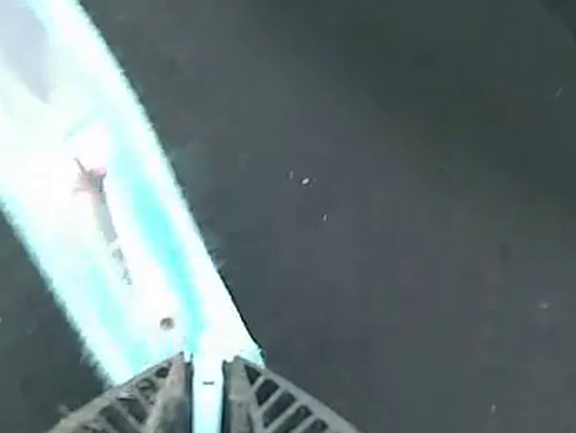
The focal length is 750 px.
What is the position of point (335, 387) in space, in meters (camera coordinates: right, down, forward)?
(0.023, 0.083, 0.366)

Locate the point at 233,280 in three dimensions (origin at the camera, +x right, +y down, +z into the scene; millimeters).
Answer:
(-27, 32, 370)

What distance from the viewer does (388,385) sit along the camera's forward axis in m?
0.38

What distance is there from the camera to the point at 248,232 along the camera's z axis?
381 millimetres

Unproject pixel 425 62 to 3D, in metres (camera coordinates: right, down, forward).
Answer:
(0.080, -0.090, 0.449)

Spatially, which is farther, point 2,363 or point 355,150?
point 355,150

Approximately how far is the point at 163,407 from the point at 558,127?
15.48 inches

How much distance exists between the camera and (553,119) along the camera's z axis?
1.517 feet

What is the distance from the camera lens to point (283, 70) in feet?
1.38

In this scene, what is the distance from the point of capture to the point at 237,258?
0.37m

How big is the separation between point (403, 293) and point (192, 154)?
13.1 centimetres

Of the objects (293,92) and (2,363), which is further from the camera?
(293,92)

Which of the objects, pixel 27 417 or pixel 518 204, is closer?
pixel 27 417

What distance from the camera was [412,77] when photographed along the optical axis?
44.3 cm

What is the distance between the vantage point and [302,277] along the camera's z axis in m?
0.38

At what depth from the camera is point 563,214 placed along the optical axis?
0.44 metres

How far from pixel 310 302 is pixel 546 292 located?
137 millimetres

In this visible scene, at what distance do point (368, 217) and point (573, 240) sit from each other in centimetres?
12.4

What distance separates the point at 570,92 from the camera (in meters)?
0.47

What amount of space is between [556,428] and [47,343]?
25.9 centimetres

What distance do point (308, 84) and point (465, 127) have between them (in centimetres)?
9.5
